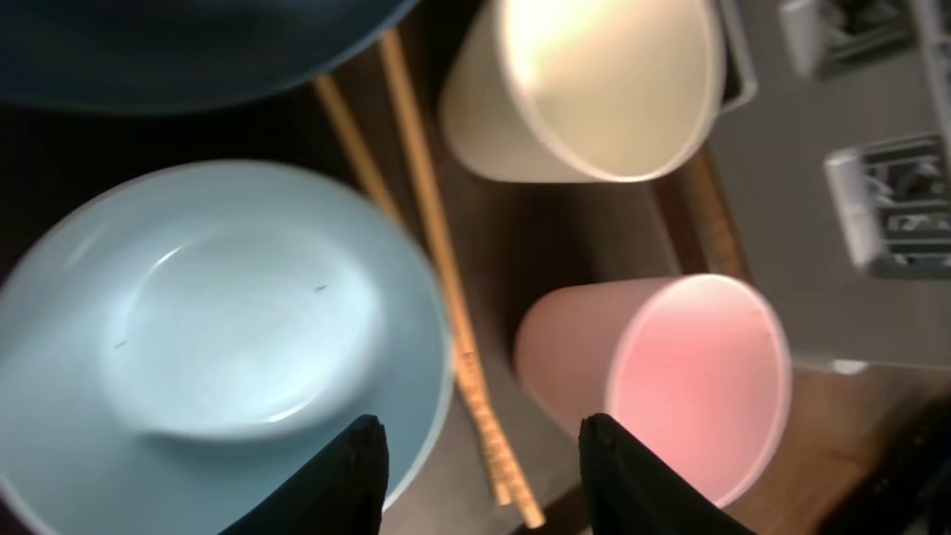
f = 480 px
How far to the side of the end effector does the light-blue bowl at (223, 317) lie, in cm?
9.1 to the left
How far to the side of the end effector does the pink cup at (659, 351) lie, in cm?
7.2 to the right
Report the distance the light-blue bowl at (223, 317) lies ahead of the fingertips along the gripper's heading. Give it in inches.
3.0
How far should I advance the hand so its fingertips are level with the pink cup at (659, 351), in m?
0.087
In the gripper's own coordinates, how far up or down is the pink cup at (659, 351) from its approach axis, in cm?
4.2 down
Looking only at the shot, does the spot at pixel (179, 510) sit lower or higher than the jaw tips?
lower
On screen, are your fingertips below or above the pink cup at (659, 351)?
below
